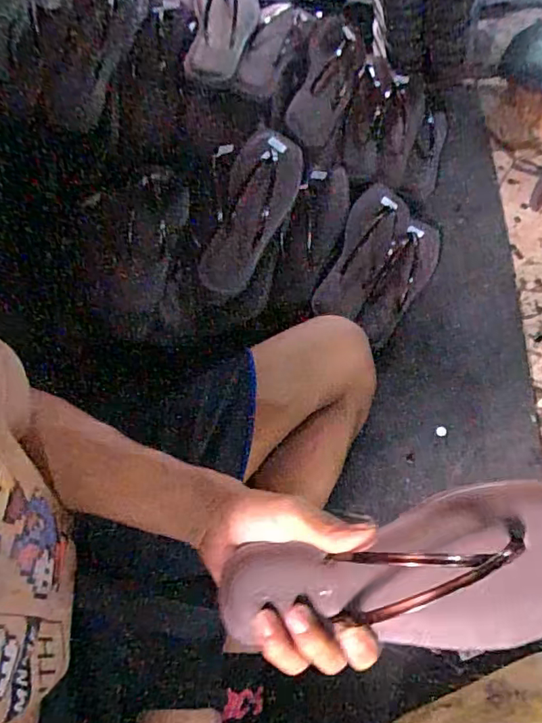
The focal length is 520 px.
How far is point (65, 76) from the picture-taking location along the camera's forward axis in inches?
27.32

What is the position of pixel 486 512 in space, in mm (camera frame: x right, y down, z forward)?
(131, 91, 299)

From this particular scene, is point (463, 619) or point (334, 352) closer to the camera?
point (463, 619)

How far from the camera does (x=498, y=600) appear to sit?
28.5 centimetres

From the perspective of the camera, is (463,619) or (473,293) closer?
(463,619)

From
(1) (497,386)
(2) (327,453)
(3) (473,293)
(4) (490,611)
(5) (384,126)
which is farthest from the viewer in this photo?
(5) (384,126)

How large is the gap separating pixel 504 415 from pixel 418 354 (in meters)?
0.130

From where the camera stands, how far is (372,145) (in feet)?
2.565

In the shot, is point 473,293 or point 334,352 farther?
point 473,293

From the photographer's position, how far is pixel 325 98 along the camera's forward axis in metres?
0.746

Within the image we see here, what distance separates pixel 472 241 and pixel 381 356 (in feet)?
0.848

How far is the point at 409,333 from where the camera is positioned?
673 millimetres

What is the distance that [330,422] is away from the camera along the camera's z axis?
1.761ft

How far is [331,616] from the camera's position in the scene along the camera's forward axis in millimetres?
319

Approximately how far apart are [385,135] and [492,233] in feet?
0.725

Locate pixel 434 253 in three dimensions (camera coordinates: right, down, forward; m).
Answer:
(0.241, -0.154, 0.739)

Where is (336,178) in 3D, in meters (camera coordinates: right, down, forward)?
(0.099, -0.258, 0.749)

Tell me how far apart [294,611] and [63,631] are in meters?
0.176

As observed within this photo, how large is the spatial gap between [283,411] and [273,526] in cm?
21.3

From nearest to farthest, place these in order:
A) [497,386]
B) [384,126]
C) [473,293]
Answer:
[497,386] → [473,293] → [384,126]

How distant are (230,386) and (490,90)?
2.315 feet

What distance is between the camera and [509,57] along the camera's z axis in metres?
0.838

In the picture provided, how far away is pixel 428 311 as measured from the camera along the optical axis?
2.264ft
